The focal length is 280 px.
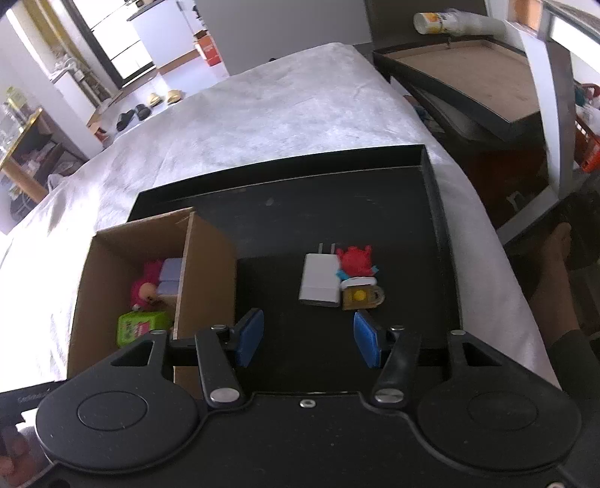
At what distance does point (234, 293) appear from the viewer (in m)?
0.249

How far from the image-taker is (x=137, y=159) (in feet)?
1.559

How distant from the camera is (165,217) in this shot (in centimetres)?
22.0

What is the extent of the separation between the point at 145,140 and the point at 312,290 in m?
0.523

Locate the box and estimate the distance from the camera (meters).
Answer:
(204, 270), 0.213 meters

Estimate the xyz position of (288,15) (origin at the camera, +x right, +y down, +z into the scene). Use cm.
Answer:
(-9.2, -114.2, 99.3)

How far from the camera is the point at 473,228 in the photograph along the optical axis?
239 millimetres

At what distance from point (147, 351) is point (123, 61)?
3094mm

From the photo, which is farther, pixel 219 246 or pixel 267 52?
pixel 267 52

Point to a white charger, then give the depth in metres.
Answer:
[319, 279], 0.243 metres

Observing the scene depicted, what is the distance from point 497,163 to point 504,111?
125 mm

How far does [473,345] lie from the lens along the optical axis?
0.074 metres

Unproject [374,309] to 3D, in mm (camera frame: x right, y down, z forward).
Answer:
(57, 50, 232)

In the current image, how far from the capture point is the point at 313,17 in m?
1.022

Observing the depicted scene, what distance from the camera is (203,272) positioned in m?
0.211

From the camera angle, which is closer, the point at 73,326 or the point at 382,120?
the point at 73,326

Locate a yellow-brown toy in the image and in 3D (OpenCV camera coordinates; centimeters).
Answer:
(359,298), at (4.3, 3.8, 22.5)

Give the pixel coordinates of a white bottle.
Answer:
[453, 22]

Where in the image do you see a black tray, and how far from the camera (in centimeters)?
[468, 71], 39.5 centimeters

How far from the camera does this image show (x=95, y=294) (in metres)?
0.225

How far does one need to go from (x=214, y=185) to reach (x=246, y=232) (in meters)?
0.088
